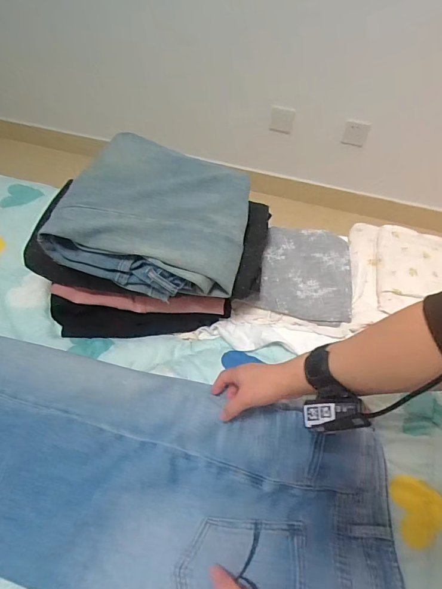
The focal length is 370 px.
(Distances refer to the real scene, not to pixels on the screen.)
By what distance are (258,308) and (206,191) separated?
0.227 m

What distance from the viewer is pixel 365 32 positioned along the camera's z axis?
56.7cm

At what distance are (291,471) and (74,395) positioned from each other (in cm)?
34.2

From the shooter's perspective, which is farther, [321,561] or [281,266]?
[281,266]

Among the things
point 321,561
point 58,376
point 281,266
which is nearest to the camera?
point 321,561

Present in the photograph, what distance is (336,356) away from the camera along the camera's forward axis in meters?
0.409

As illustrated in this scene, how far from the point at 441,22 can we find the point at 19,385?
0.855m

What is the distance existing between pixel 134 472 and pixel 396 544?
36.0 centimetres

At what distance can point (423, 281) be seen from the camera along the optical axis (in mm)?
678

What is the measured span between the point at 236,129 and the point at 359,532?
4.594ft

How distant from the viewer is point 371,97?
3.968ft

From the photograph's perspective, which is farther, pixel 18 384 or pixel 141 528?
pixel 18 384

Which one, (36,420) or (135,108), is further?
(135,108)

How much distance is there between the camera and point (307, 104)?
4.441 feet

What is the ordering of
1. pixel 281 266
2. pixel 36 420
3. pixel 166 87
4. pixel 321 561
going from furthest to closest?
pixel 166 87, pixel 281 266, pixel 36 420, pixel 321 561

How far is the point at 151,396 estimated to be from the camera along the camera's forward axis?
57.8 cm

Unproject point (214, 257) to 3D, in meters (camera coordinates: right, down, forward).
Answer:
(-0.009, -0.055, 0.559)

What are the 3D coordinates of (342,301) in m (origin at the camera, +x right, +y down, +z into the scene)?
(0.210, 0.013, 0.643)

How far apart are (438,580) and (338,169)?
138.3 cm

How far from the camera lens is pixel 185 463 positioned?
0.523 metres

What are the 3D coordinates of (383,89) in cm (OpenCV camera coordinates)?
(51.7, -65.2, 118.2)

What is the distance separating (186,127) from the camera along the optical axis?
4.869ft

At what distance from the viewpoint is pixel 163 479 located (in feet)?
1.684
